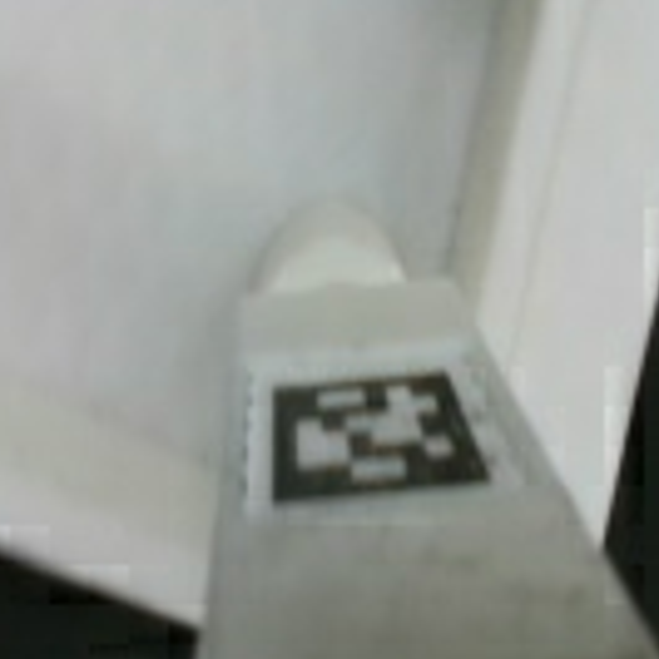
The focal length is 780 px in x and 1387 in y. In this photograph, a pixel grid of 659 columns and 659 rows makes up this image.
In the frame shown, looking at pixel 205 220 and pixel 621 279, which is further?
pixel 205 220

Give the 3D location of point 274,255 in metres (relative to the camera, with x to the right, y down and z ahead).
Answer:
(-0.010, -0.007, 0.138)

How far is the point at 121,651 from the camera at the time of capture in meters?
0.160

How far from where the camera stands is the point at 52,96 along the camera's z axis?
143mm

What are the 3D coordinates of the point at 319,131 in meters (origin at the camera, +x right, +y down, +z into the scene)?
(-0.002, -0.021, 0.146)

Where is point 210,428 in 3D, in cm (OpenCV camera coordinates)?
(-2.3, 1.1, 15.2)

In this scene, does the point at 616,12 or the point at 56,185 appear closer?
the point at 616,12

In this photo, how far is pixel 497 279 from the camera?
4.88 inches

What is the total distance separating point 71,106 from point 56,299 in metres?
0.021

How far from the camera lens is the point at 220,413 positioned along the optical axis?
0.498ft

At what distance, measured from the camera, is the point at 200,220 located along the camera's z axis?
147 millimetres

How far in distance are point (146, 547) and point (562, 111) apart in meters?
0.077

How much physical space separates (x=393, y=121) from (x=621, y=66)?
0.042m

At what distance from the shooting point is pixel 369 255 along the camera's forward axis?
0.130 metres

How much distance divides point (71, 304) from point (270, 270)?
1.60 inches

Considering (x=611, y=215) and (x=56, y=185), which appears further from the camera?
(x=56, y=185)

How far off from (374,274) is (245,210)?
3.1 centimetres

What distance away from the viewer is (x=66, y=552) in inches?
5.01

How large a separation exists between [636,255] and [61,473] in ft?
0.315

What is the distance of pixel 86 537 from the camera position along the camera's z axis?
0.127 metres

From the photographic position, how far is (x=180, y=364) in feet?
0.493
